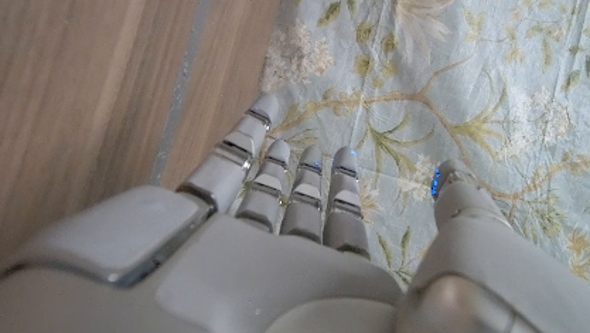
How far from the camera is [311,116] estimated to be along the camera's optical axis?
51.5cm

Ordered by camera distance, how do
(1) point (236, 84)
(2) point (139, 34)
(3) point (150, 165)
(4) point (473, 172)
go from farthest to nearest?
(4) point (473, 172) → (1) point (236, 84) → (3) point (150, 165) → (2) point (139, 34)

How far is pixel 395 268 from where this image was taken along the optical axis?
20.77 inches

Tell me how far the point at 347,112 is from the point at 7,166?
1.428ft

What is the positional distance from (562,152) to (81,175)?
0.664m

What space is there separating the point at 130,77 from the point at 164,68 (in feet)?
0.121

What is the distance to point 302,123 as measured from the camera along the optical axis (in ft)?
1.693

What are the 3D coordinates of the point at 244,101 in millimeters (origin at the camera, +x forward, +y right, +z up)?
(464, -71, 87)

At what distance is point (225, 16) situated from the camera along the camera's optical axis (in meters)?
0.313

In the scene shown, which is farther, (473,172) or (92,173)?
(473,172)

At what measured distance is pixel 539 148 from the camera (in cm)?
50.1

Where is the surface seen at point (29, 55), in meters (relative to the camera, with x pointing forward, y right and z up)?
(0.132, -0.101, 0.039)

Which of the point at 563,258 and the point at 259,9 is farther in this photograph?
the point at 563,258

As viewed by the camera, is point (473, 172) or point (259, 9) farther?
point (473, 172)

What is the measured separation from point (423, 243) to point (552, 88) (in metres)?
0.330

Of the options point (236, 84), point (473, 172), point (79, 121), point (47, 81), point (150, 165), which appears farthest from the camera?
point (473, 172)

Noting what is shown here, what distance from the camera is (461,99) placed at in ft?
1.614

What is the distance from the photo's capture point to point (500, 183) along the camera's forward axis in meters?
0.501

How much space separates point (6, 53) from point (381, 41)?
476mm

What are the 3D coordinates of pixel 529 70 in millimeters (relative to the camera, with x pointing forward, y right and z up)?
(494, 398, 151)

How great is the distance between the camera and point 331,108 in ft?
1.684

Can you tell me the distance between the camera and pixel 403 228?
1.717 ft

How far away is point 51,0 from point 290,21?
415mm
